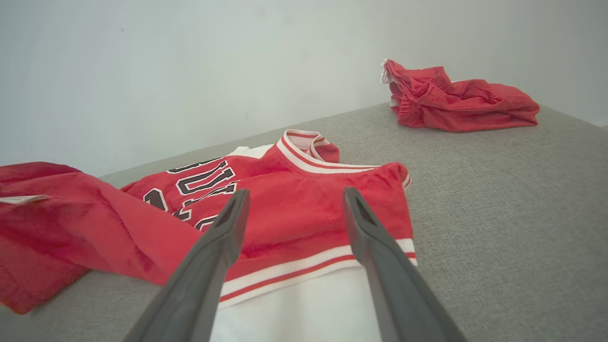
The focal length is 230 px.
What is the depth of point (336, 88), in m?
0.567
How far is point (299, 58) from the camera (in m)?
0.530
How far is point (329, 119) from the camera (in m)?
0.407
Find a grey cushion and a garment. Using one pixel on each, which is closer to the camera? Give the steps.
Grey cushion: pixel (507, 193), depth ≈ 19.1 cm
Garment: pixel (473, 105), depth ≈ 25.9 cm
Compare the depths: 19.1 < 25.9
Answer: grey cushion
